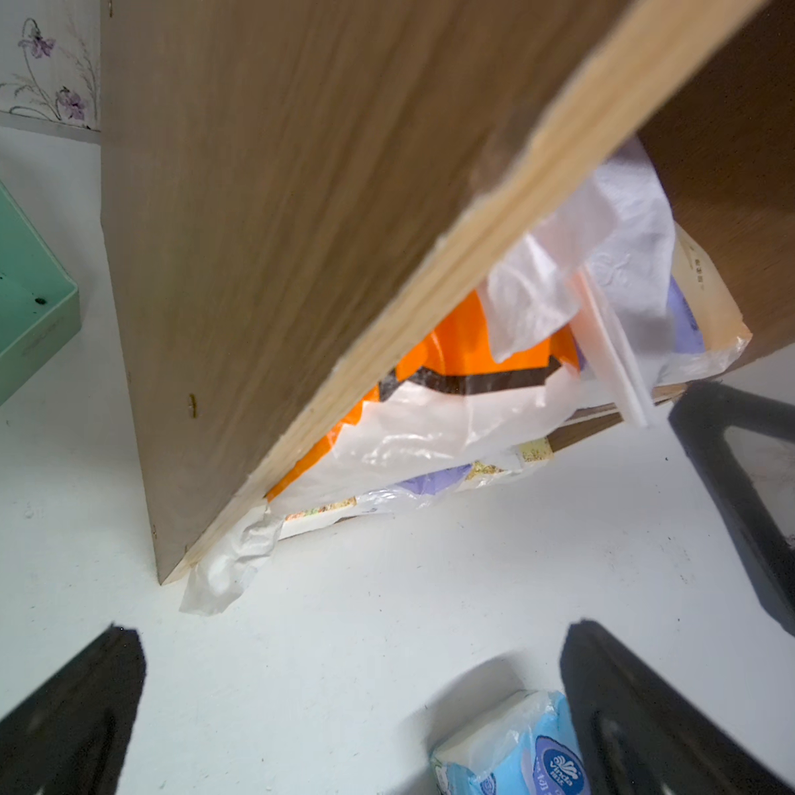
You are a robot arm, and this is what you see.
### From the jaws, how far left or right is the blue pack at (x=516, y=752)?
10.4 cm to the right

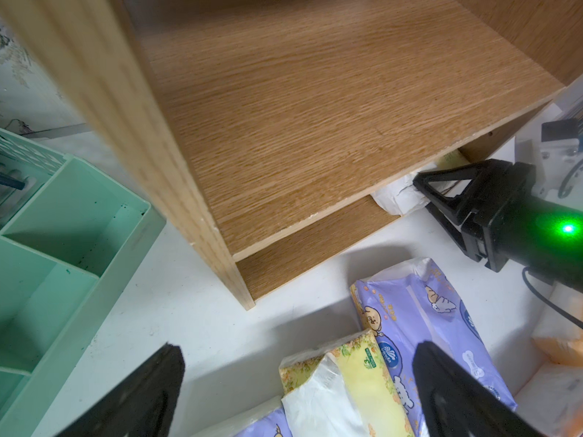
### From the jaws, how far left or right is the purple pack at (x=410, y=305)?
10.7 cm to the right

